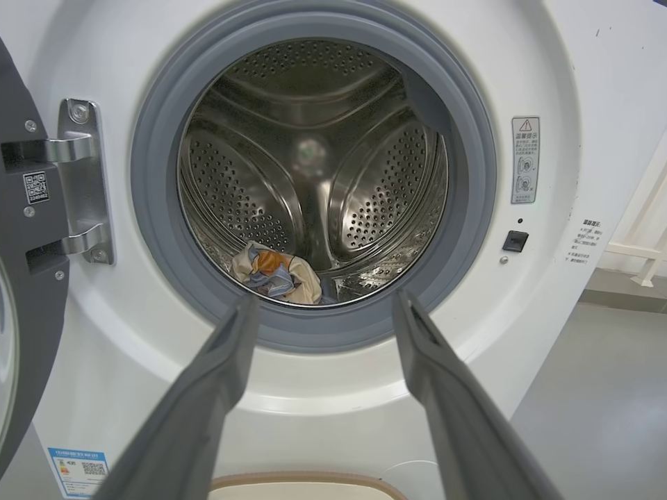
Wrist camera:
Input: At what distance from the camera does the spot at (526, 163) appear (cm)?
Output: Around 28.9 cm.
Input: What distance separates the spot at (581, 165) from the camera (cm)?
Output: I'd estimate 26.7 cm.
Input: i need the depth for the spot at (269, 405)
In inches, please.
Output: The spot at (269, 405) sits about 14.5 in away.
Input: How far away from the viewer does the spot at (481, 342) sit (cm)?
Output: Close to 34.1 cm.
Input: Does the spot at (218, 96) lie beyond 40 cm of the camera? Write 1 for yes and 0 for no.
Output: 1
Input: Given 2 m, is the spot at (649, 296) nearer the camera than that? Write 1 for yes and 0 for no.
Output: 1
